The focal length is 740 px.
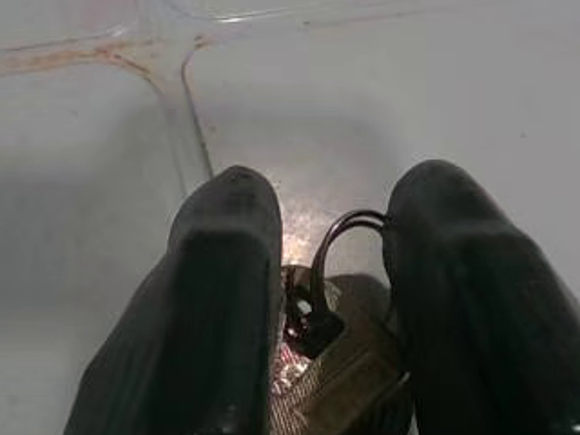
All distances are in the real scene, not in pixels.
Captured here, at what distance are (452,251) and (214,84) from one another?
0.064 metres

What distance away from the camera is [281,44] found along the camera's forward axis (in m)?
0.135

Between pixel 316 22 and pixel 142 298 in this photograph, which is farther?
pixel 316 22

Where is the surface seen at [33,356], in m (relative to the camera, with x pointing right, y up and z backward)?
(-0.034, -0.018, -0.100)

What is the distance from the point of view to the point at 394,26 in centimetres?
14.5

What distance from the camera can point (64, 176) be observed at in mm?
114

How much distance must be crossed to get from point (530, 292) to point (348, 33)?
0.083 m

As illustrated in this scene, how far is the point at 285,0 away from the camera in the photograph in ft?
0.465

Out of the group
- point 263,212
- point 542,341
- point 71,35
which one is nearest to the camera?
point 542,341

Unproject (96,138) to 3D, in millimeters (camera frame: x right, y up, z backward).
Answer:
(-31, 13, -118)

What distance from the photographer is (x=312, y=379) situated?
9.9 centimetres

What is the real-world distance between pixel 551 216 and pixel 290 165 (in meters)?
0.046

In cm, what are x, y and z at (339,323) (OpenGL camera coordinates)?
(0.7, -1.5, -10.7)

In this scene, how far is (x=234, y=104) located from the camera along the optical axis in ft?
0.413

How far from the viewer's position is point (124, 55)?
0.126 m

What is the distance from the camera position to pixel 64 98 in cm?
12.0

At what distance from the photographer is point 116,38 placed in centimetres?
12.7

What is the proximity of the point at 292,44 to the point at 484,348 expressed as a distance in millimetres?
83

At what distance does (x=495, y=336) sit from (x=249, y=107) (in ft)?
0.232

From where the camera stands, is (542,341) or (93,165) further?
(93,165)

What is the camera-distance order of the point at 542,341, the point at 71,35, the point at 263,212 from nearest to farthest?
the point at 542,341 < the point at 263,212 < the point at 71,35

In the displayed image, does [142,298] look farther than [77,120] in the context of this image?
No

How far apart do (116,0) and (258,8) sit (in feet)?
0.087
